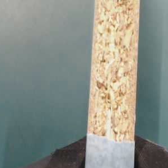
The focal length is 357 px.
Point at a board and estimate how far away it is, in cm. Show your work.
Pixel: (114, 73)
Edge pixels: (87, 125), (134, 127)
Size in pixels = √((134 − 87)² + (127 − 125)²) = 47 px
Real size ≈ 1.4 cm
Distance = focal length × real size ÷ size in pixels = 357 × 1.4 ÷ 47 = 10.6 cm
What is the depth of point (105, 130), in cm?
10.1
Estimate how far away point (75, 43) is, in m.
0.139
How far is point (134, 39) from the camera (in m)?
0.116
